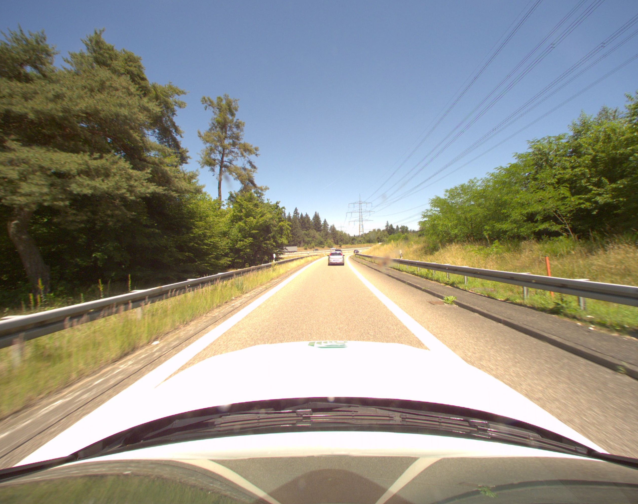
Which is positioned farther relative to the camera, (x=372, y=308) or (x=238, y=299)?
(x=238, y=299)

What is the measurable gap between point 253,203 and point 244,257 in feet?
15.6

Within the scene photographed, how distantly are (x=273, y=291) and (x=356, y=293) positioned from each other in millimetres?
3168

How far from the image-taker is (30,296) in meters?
7.53

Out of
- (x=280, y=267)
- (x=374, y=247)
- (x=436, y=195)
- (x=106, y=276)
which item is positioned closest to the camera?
(x=106, y=276)

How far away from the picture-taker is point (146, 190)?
756 cm

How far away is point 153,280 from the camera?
11710 mm

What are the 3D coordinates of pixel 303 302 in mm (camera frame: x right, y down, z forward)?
(-450, 1488, 7308)

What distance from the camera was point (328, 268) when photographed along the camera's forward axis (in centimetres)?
2097

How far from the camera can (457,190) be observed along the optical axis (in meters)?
20.4

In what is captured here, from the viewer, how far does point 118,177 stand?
259 inches

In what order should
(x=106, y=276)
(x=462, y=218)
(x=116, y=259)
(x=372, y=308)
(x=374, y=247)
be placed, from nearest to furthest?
(x=372, y=308), (x=106, y=276), (x=116, y=259), (x=462, y=218), (x=374, y=247)

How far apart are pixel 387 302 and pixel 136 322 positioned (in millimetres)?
6040

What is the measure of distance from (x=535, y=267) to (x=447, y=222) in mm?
11865

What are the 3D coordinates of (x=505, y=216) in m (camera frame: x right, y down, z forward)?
(12.37, -2.34, 15.77)

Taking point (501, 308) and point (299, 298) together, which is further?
point (299, 298)

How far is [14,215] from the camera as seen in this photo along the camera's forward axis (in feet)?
26.1

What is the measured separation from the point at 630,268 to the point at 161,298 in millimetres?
12178

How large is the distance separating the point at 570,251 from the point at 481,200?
10980 mm

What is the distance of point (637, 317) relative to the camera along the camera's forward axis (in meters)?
3.68

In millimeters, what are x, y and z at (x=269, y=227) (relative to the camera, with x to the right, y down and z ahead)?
(-5089, -2493, 25317)

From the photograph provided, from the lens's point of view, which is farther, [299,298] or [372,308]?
[299,298]

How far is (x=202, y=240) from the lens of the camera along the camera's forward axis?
1391 centimetres
